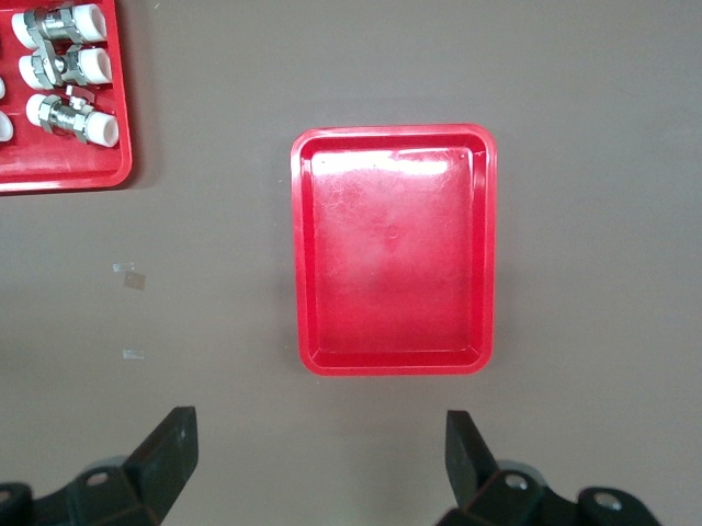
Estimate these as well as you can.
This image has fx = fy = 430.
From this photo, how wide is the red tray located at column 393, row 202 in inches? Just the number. 10.3
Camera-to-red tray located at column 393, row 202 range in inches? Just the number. 22.8
